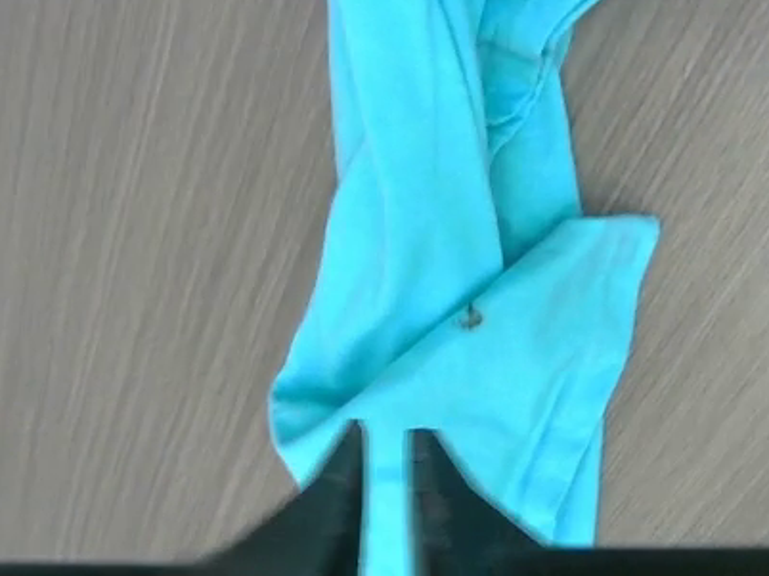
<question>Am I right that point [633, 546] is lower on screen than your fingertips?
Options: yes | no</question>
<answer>yes</answer>
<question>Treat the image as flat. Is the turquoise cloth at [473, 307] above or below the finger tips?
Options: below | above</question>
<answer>above</answer>
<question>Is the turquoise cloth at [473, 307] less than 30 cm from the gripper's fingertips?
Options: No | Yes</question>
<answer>Yes</answer>
